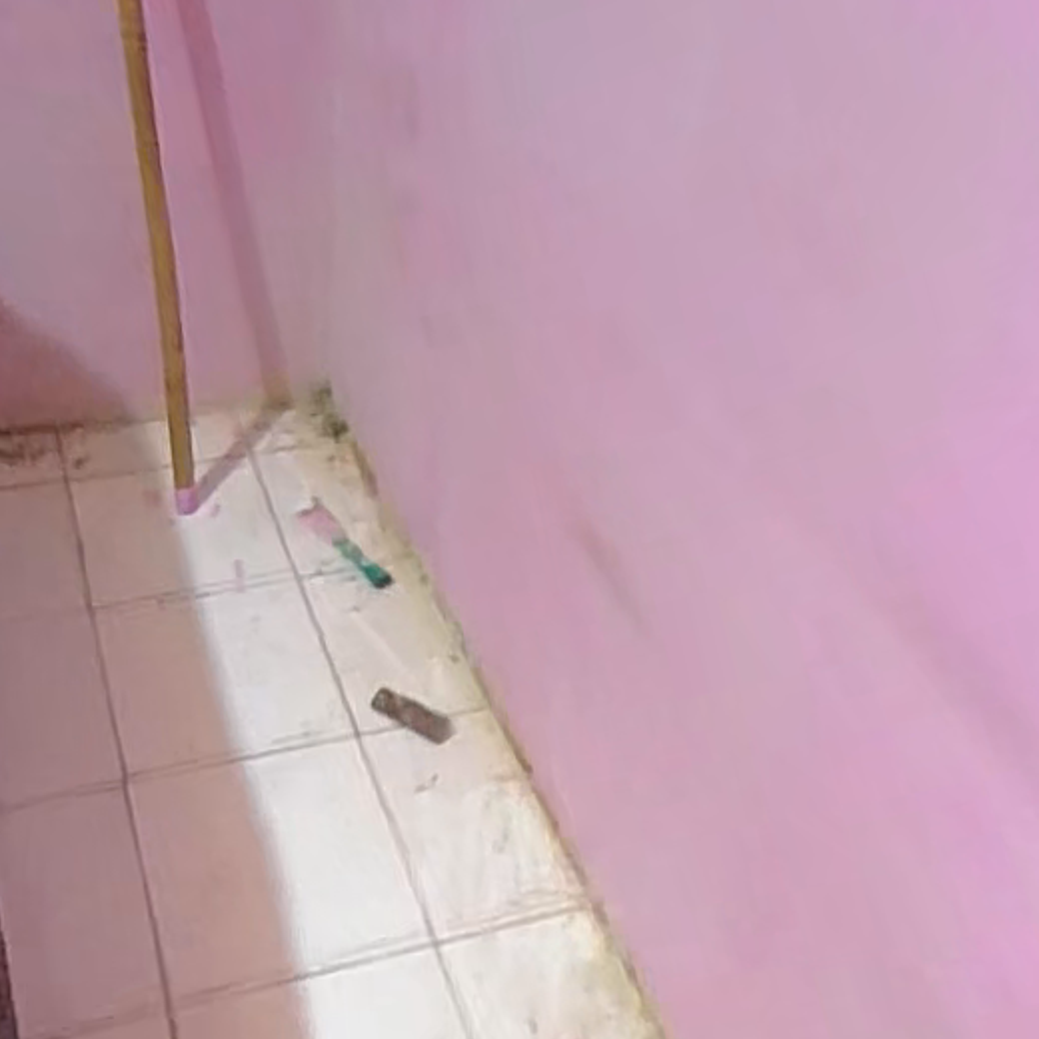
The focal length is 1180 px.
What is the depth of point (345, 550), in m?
1.79
